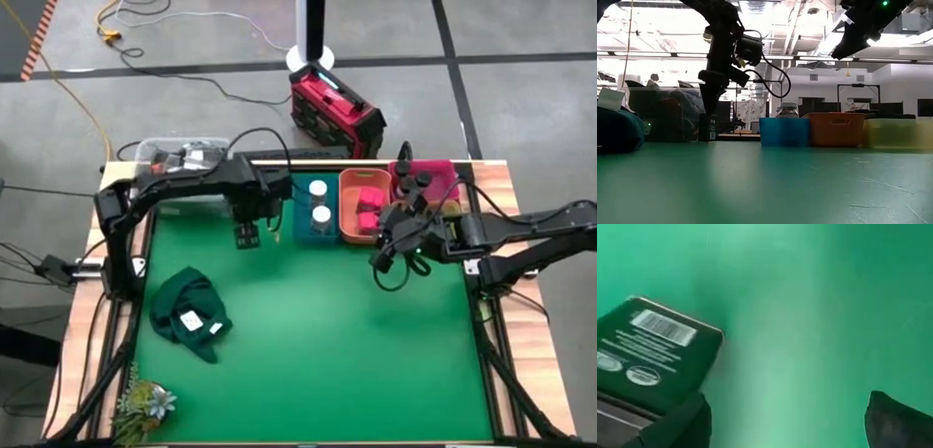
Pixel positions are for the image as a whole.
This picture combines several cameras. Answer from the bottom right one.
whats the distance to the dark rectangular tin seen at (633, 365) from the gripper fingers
I'd put it at 2.6 inches.

